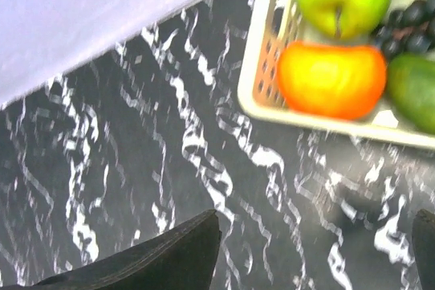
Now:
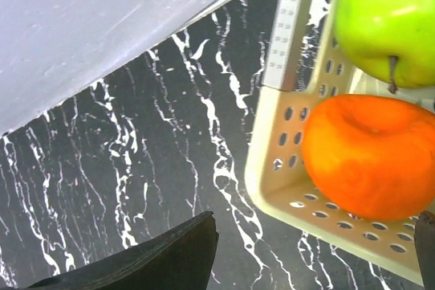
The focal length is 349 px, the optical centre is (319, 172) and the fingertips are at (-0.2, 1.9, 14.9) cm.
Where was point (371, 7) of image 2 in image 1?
out of view
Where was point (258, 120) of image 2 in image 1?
[248, 54]
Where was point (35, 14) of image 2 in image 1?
out of view
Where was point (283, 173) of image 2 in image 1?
[265, 93]
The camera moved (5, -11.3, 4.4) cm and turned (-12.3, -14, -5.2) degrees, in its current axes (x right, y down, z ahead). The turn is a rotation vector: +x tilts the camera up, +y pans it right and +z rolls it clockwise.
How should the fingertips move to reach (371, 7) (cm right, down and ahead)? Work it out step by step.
In image 1: out of view, so can't triangulate
Depth by eye ≈ 15.6 cm
Right of the camera = (x - centre x) * depth / focal length = (371 - 319) * 15.6 / 349 = 2.3 cm
Down from the camera = (y - centre y) * depth / focal length = (7 - 172) * 15.6 / 349 = -7.4 cm
From the fingertips = (right, down, depth) - fingertips = (2.3, -7.4, 15.6) - (-0.2, 1.9, 14.9) = (2.5, -9.3, 0.7) cm
Between the fingers? no
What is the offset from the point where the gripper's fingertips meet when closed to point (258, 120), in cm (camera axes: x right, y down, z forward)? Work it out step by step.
In image 1: (248, 54)
Lens distortion: small
Corrected for the turn = (248, 54) rotated by (12.3, 14, 5.2) degrees = (347, -38)
Disparity in y = -38 - 120 = -158 px
Pixels from centre = -38 - 172 = -210 px
Depth = (focal length * move down - pixels from centre * move ahead) / disparity = (349 * (-11.3) - (-210) * 4.4) / (-158) = (-3943.7 - (-924)) / (-158) = -3019.7 / (-158) = 19.1 cm
Right of the camera = (x - centre x) * depth / focal length = (258 - 319) * 19.1 / 349 = -3.3 cm
Down from the camera = (y - centre y) * depth / focal length = (120 - 172) * 19.1 / 349 = -2.8 cm
From the fingertips = (right, down, depth) - fingertips = (-3.3, -2.8, 19.1) - (-0.2, 1.9, 14.9) = (-3.1, -4.7, 4.2) cm
Between the fingers? no
